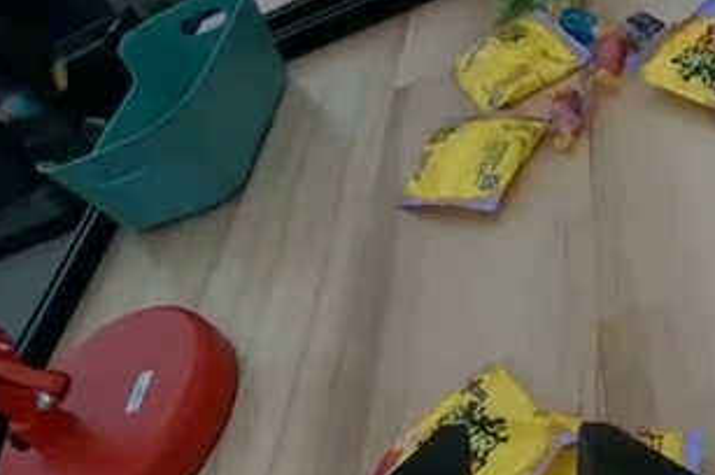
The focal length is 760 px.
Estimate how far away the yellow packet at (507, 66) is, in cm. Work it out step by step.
Real span ≈ 7.4 cm
Edges: (464, 90), (568, 33)
Span in the image = √((568 − 464)² + (90 − 33)²) = 119 px
Depth = focal length × real span ÷ span in the image = 760 × 7.4 ÷ 119 = 47.3 cm
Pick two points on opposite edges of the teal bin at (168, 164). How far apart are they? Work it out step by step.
Real span ≈ 19.5 cm
Edges: (114, 218), (253, 3)
Span in the image = √((253 − 114)² + (218 − 3)²) = 256 px
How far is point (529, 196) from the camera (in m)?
0.40
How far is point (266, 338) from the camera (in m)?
0.43
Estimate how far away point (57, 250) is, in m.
2.64
